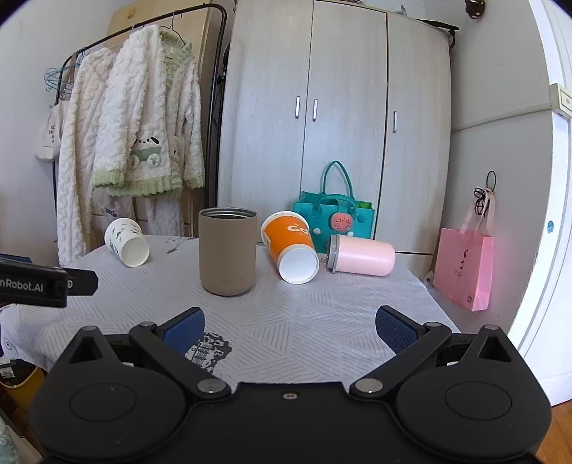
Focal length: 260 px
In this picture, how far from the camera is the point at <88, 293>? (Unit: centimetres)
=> Its depth is about 15.3 centimetres.
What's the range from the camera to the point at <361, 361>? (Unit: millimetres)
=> About 232 millimetres.
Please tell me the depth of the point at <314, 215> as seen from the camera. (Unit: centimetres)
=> 94.0 centimetres or so.
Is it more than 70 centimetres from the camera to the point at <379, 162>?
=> yes
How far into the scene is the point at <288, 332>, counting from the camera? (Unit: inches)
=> The camera is 10.7 inches from the point at <288, 332>.
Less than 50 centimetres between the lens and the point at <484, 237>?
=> no
